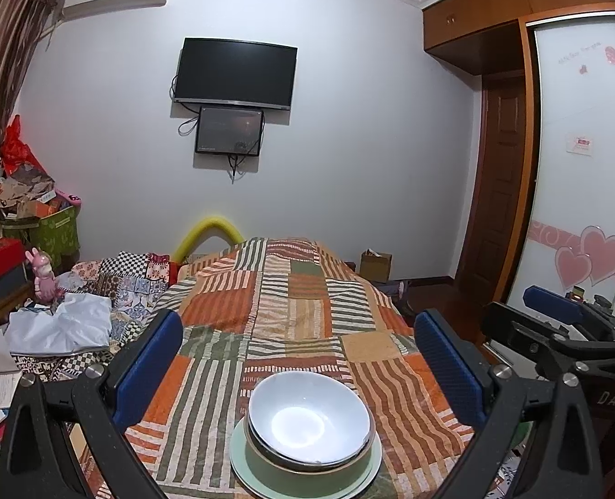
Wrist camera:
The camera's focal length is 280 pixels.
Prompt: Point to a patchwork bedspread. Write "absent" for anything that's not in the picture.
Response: column 294, row 301

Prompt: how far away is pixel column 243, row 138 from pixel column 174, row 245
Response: 823 mm

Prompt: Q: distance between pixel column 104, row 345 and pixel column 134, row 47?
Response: 1765 mm

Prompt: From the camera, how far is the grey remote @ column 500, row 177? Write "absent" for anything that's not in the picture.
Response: absent

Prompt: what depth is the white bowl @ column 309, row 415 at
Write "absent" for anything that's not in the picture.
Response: 331 mm

